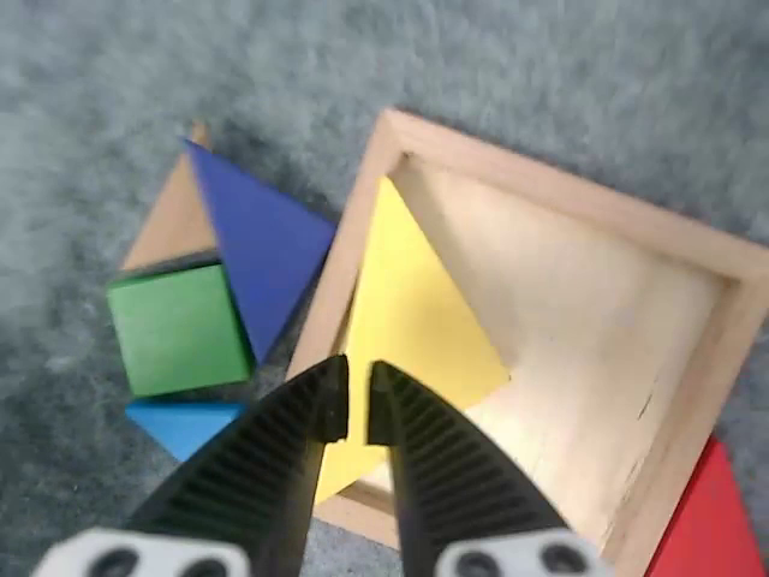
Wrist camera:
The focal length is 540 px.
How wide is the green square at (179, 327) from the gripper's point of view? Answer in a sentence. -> That'd be about 3.8 cm.
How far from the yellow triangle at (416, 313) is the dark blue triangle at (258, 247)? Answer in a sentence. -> That's roughly 5.0 cm.
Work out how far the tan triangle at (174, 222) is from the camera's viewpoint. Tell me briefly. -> Looks like 16.9 cm.
